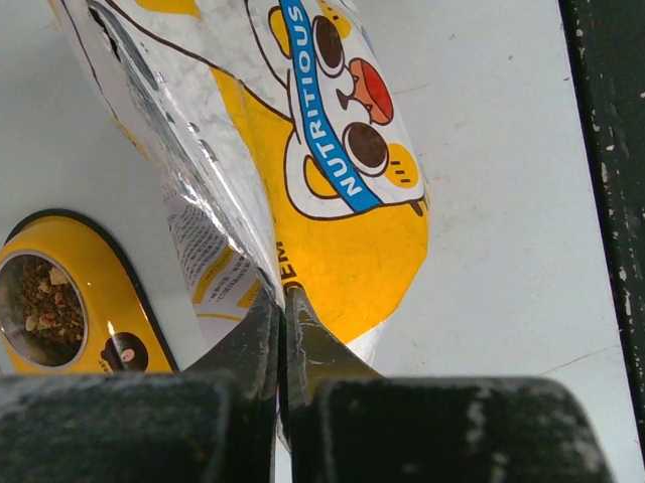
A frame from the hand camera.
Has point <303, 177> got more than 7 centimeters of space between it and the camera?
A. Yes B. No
A

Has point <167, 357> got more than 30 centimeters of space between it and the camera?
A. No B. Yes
B

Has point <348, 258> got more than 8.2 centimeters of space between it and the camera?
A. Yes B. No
A

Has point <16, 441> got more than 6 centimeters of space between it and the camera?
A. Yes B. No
B

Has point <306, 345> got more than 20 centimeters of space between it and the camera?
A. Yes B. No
B

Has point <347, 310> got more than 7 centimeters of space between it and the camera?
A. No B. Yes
B

